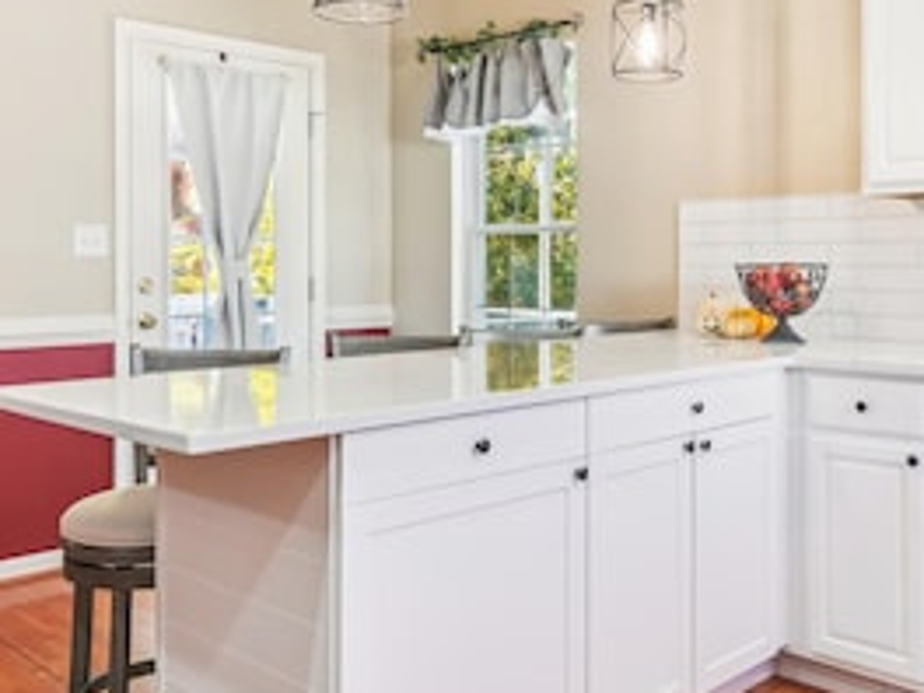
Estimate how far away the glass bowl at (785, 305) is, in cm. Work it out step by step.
Opposite edges: (734, 268), (829, 268)
Real size ≈ 28.9 cm
Apparent size = 829 - 734 = 95 px
Focal length ≈ 1050 px
Depth = focal length * real size / apparent size = 1050 * 28.9 / 95 = 319.4 cm
